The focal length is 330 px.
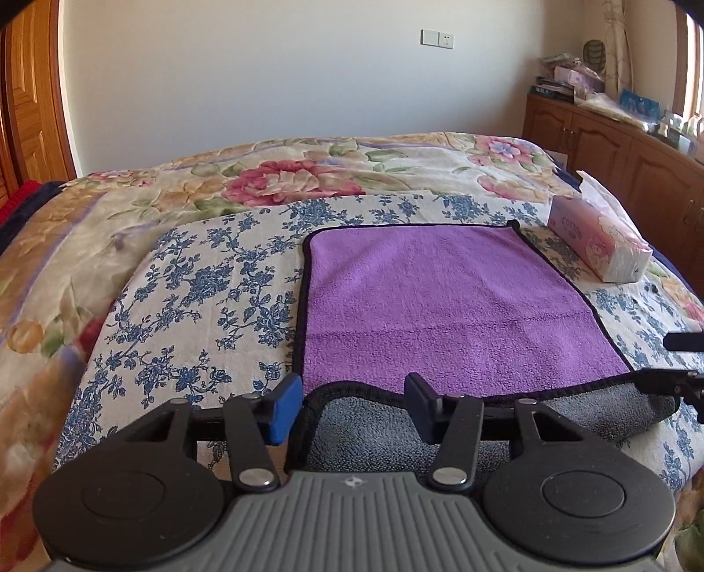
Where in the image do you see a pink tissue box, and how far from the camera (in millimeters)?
(599, 247), 321 millimeters

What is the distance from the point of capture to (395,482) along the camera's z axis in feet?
0.193

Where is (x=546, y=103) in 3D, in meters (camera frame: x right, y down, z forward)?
(0.991, -1.049, 1.245)

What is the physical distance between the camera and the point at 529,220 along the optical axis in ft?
1.475

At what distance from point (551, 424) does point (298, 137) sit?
1.607 m

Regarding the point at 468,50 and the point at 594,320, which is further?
the point at 468,50

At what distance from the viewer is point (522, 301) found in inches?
10.92

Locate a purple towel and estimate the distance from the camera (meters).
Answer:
(445, 304), 0.277 meters

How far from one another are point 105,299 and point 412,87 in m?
1.562

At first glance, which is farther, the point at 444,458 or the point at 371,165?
the point at 371,165

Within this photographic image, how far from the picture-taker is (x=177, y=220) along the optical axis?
0.446 m

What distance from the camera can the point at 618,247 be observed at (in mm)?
292

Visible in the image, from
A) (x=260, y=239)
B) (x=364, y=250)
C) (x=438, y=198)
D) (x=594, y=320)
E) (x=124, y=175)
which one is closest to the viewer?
(x=594, y=320)

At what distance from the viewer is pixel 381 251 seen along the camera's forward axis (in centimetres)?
34.5

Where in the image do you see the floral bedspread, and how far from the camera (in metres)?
(198, 299), 0.286 metres

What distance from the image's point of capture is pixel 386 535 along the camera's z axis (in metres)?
0.045

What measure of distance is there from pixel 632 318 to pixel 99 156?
2.057m

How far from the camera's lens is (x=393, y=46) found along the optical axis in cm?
117.1

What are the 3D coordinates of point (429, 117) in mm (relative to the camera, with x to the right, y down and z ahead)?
(373, -948, 1431)

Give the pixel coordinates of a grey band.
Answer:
[387,423]

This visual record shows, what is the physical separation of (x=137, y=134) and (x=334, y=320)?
1.657 metres
